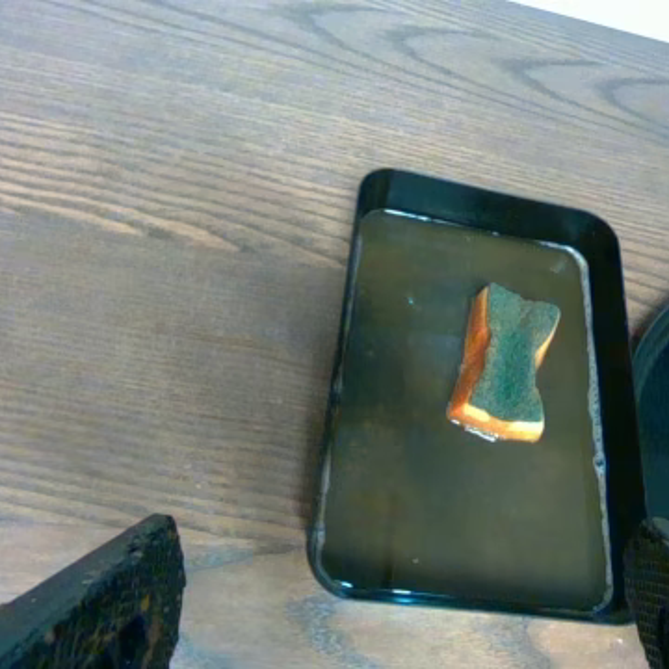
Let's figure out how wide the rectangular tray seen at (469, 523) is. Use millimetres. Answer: 188
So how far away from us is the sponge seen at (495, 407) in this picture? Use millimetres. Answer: 355
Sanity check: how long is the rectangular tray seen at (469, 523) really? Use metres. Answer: 0.268
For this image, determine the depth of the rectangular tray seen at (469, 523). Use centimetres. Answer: 34.9
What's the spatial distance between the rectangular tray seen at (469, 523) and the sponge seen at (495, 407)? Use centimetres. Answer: 6.8
